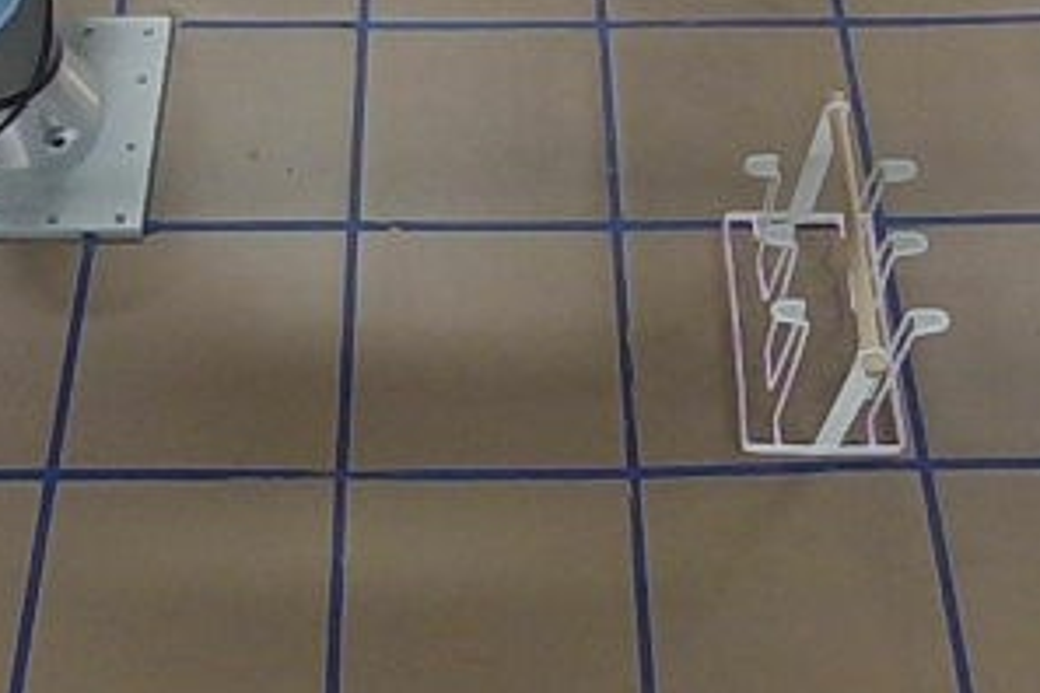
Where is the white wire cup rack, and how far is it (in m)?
(821, 348), 1.115 m
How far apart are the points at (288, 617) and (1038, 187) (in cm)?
77.4
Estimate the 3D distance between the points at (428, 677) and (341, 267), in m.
0.370
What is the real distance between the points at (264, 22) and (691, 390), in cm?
56.9
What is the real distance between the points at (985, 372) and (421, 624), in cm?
52.3
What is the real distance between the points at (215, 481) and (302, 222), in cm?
25.7
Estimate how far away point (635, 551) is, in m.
1.027
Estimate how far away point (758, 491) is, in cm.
105.3
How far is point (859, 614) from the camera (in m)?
1.003
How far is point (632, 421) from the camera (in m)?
1.084
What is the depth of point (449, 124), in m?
1.240
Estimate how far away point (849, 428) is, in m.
1.065
